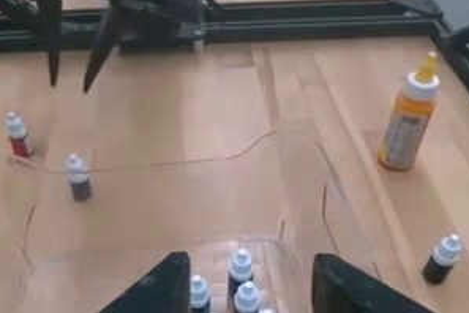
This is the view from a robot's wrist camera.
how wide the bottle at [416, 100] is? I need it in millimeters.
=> I'd estimate 33 mm.
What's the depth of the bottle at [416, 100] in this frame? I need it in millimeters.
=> It's 454 mm away.
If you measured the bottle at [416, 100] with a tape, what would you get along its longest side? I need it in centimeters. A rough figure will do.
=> Looks like 12 cm.
